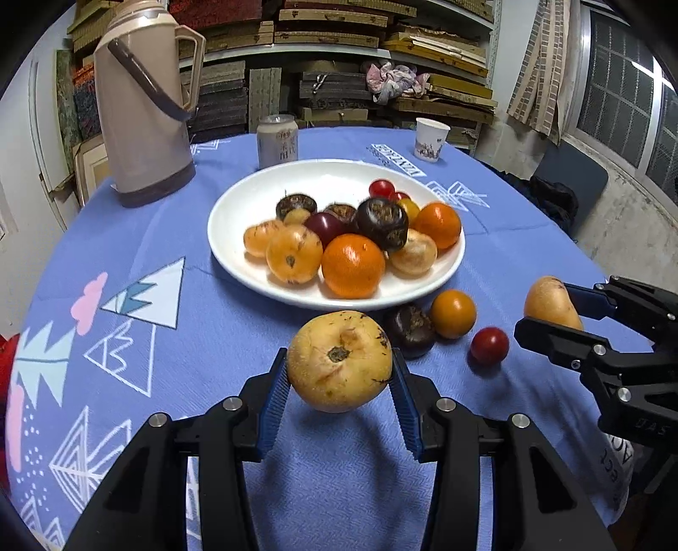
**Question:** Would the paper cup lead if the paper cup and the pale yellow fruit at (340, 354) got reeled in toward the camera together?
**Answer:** No.

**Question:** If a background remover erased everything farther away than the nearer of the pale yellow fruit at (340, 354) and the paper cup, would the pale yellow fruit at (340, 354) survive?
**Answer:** Yes.

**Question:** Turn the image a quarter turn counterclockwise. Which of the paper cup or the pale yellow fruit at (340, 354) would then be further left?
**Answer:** The paper cup.

